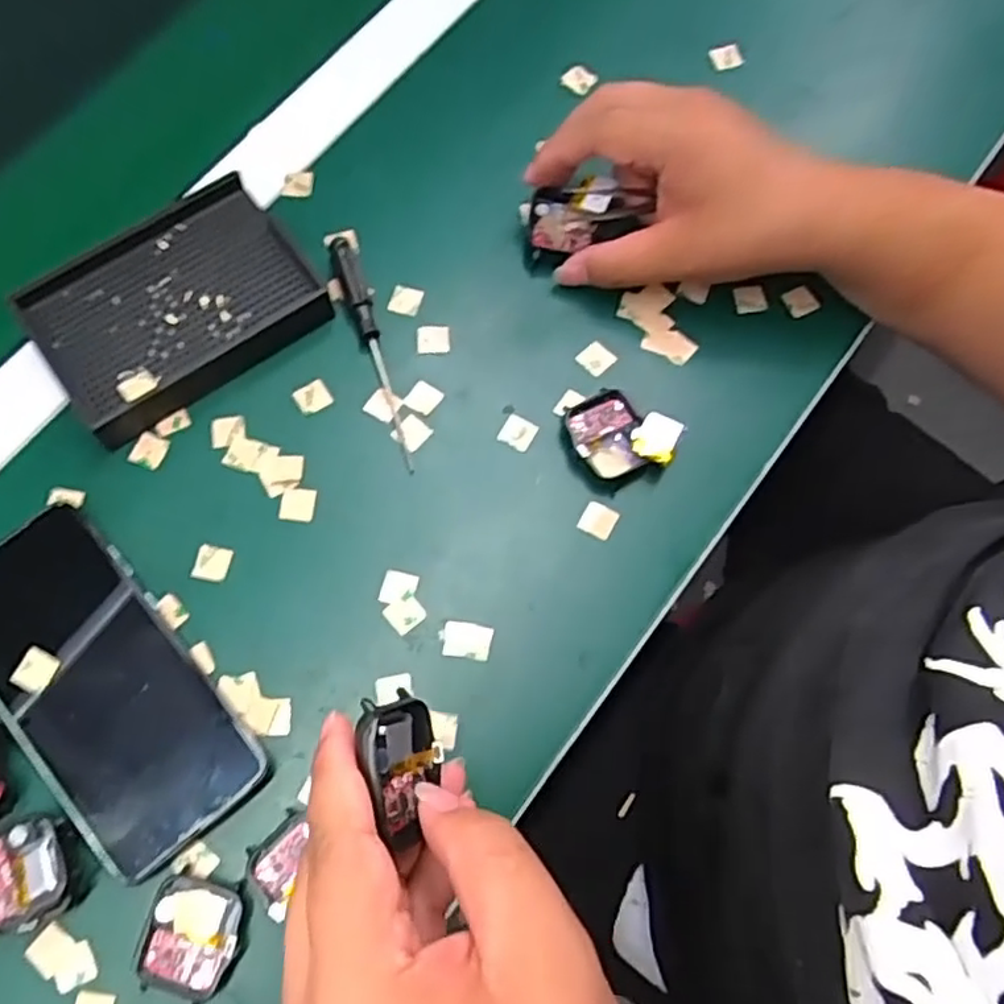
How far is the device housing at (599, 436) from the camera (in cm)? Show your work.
Edges: (585, 399), (628, 478)
True span across the view ≈ 4.4 cm
Span in the image = √((628 − 585)² + (478 − 399)²) = 90 px
Focal length ≈ 780 px
Depth = focal length × true span ÷ span in the image = 780 × 4.4 ÷ 90 = 38.1 cm
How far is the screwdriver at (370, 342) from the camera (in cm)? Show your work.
Edges: (334, 234), (412, 470)
True span across the view ≈ 12.7 cm
Span in the image = √((412 − 334)² + (470 − 234)²) = 249 px
Depth = focal length × true span ÷ span in the image = 780 × 12.7 ÷ 249 = 39.8 cm
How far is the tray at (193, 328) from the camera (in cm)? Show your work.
Edges: (53, 375), (287, 235)
True span across the view ≈ 14.0 cm
Span in the image = √((287 − 53)² + (375 − 235)²) = 273 px
Depth = focal length × true span ÷ span in the image = 780 × 14.0 ÷ 273 = 40.0 cm
